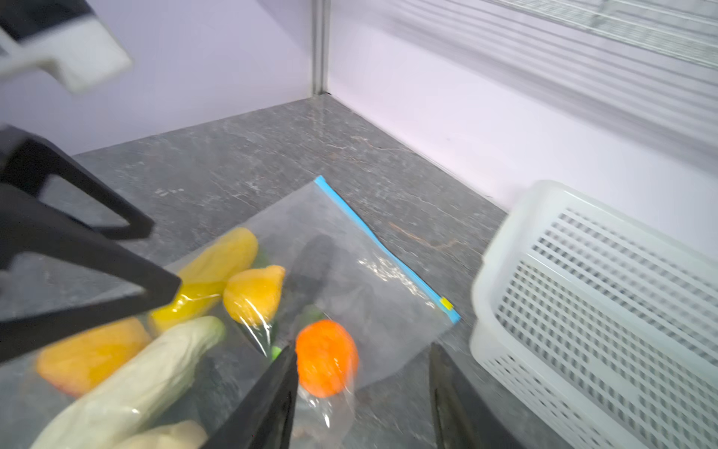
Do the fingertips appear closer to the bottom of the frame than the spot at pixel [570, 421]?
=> no
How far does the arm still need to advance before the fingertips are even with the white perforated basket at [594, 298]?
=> 7.7in
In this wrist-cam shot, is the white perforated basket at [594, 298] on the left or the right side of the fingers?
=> right
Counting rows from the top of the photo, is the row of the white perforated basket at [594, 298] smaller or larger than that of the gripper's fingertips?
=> smaller
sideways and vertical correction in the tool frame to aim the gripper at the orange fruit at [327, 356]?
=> left by 1.2in / down by 4.5in
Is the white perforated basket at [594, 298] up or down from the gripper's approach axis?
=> down
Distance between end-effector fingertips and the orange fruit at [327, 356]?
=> 5.7in
